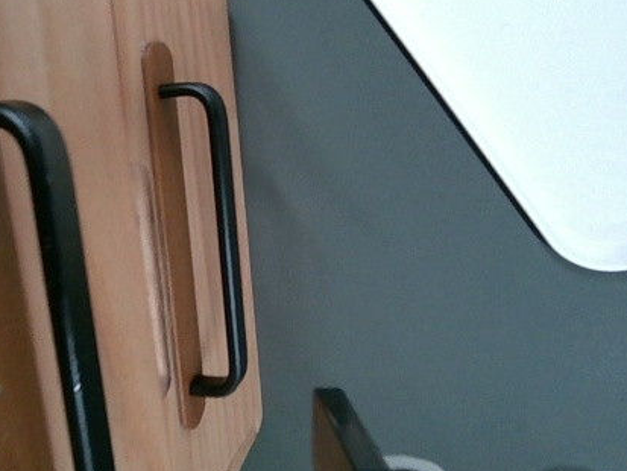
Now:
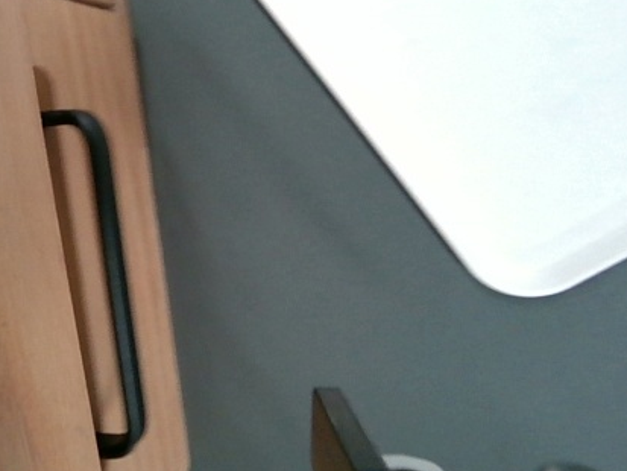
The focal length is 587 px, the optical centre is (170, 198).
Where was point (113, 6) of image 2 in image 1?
out of view
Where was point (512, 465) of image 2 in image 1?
[578, 429]
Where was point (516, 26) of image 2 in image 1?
[612, 12]
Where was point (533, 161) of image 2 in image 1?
[619, 143]
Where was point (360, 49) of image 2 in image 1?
[453, 31]
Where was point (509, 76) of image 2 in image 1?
[600, 60]
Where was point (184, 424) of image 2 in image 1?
[260, 379]
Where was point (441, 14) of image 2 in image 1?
out of view
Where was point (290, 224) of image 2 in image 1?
[374, 195]
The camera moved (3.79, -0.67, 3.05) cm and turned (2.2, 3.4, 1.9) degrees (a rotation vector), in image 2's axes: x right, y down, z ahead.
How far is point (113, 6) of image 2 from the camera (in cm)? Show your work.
In image 1: out of view, so can't triangulate
Depth ~ 36.8 cm
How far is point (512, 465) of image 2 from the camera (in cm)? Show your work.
In image 1: (578, 429)
Lens distortion: small
With the camera's turn undone = (578, 429) rotated by (-2.2, -3.4, -1.9) degrees = (541, 433)
Disparity in y = 433 - 465 = -32 px
Pixels from centre = 433 - 198 = 235 px
Depth = (focal length * move down - pixels from centre * move ahead) / disparity = (587 * (-0.67) - 235 * 3.05) / (-32) = (-393.29 - 716.75) / (-32) = -1110.04 / (-32) = 34.7 cm
